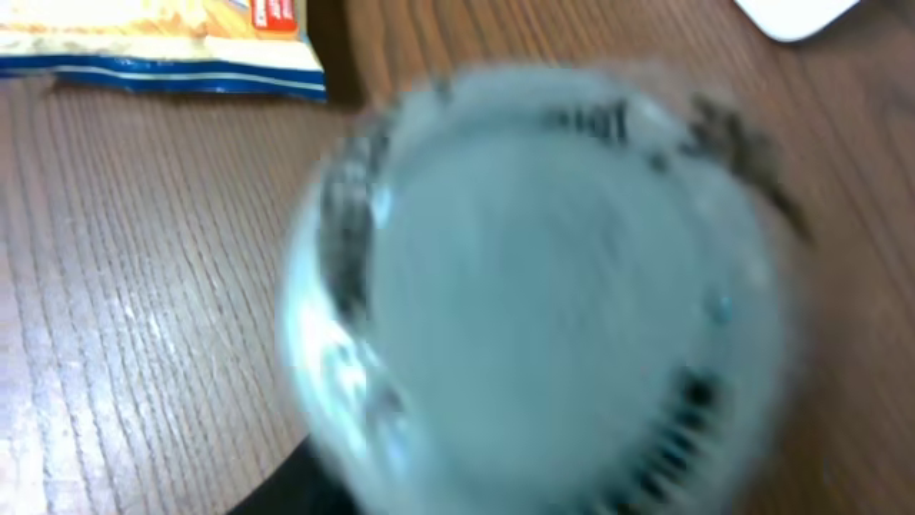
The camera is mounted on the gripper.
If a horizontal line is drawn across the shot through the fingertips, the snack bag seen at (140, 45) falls above it.
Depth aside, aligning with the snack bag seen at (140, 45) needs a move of 11.9 cm to the left and 7.1 cm up.
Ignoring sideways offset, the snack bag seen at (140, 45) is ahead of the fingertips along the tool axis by 11.8 cm.
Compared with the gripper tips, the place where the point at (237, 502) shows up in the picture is lower.
